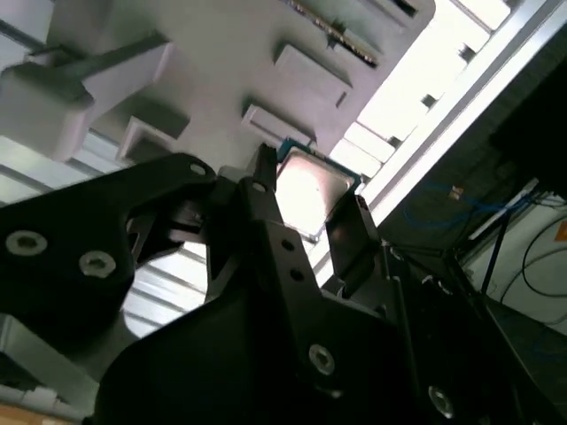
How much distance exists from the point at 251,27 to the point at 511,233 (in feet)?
4.171

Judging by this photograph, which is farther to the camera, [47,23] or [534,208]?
[534,208]

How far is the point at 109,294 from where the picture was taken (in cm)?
6.2

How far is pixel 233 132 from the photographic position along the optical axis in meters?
0.275

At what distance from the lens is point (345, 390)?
0.202 feet

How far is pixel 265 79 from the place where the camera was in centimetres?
25.3

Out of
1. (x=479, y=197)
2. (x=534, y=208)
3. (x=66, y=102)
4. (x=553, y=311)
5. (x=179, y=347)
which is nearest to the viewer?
(x=179, y=347)

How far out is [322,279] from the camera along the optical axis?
1.206 ft

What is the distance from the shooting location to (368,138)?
0.284 m

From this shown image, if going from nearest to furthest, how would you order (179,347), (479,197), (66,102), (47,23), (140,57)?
(179,347) → (66,102) → (140,57) → (47,23) → (479,197)

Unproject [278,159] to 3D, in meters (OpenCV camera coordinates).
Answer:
(-0.002, -0.020, 0.141)

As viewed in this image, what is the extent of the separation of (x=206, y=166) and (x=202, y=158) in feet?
0.590

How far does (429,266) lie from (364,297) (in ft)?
4.619

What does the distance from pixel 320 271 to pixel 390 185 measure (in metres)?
0.115

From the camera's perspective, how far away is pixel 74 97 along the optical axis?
13.0cm

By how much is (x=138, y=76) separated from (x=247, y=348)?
0.200m

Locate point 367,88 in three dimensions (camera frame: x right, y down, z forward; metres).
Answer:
(0.062, -0.090, 0.256)

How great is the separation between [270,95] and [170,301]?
25.5 cm

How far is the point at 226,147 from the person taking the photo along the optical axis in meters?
0.282

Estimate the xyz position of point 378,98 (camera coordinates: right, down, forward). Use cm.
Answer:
(7.3, -8.5, 26.7)

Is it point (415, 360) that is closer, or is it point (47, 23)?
point (415, 360)

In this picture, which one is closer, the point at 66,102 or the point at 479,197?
the point at 66,102

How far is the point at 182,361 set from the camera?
0.059 m
